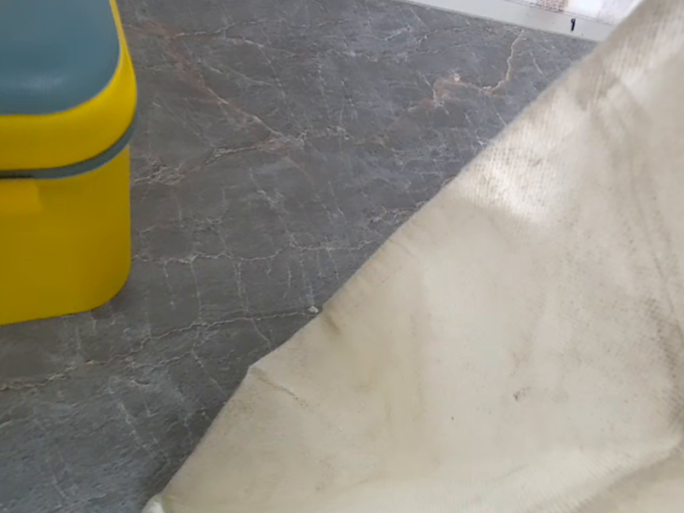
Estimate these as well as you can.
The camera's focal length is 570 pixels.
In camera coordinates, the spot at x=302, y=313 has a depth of 0.294 meters.
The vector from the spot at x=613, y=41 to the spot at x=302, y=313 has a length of 0.219 meters.
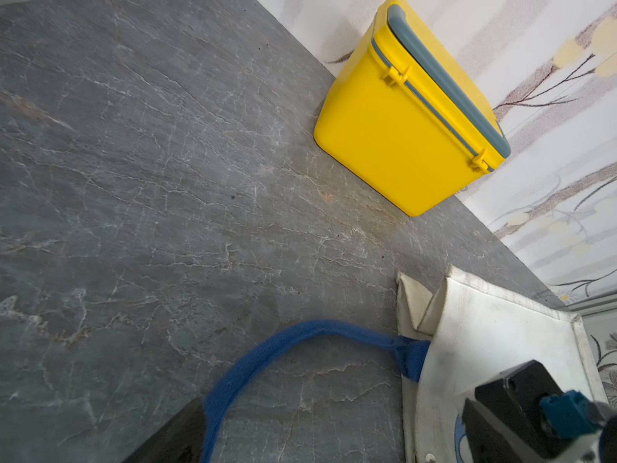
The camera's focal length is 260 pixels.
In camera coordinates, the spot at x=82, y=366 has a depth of 0.141 meters.
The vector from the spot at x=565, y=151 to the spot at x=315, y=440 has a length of 0.686 meters.
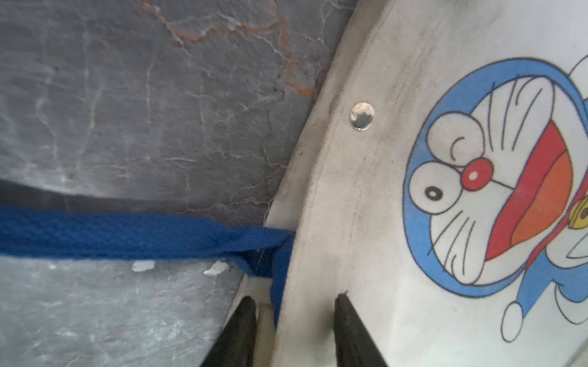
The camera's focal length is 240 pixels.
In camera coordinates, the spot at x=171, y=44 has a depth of 0.075 meters.
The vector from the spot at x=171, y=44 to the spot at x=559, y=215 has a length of 0.208 meters.
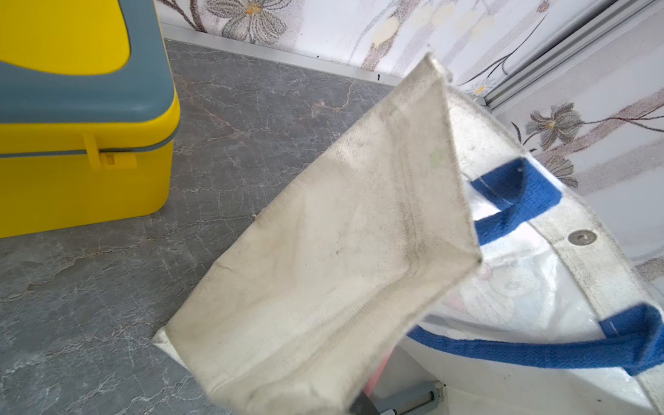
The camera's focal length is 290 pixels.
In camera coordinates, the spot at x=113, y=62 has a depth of 0.136 meters.
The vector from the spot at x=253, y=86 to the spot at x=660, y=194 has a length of 0.705 meters.
